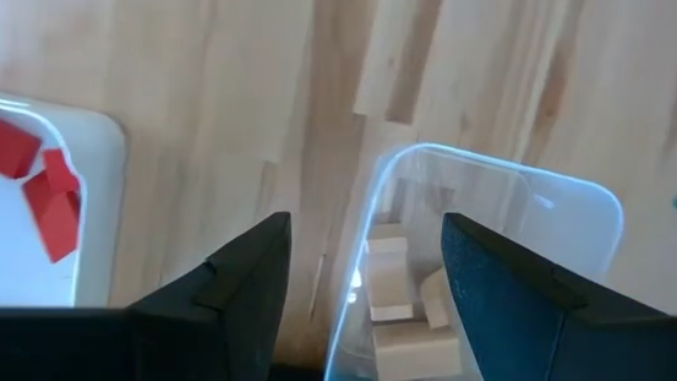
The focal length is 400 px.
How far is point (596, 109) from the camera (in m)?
0.292
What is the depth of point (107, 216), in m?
0.277
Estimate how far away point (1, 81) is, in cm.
27.9
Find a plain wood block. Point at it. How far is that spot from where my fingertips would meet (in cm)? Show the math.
Where the fingertips would meet: pixel (373, 233), depth ≈ 11.0 cm
Plain wood block: pixel (416, 349), depth ≈ 28.6 cm
Forward = object depth − fingertip depth = 28.6 − 11.0 = 17.6 cm
Right of the fingertips ≈ 4.8 cm
Down from the fingertips ≈ 11.5 cm
Straight-line distance = √(forward² + right² + down²) = √(17.6² + 4.8² + 11.5²) = 21.6 cm
